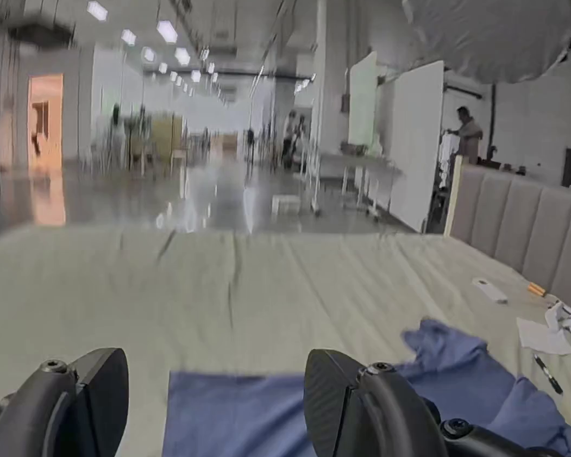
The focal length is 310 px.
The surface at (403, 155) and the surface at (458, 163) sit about 7.5 feet from each other.
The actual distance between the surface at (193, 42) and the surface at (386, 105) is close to 17.9 feet.
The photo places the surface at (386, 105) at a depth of 13.1 feet.
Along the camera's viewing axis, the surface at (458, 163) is 4.5 feet out.
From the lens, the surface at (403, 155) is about 11.5 feet away.
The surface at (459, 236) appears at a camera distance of 4.4 feet.
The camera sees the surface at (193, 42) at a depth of 21.9 feet.
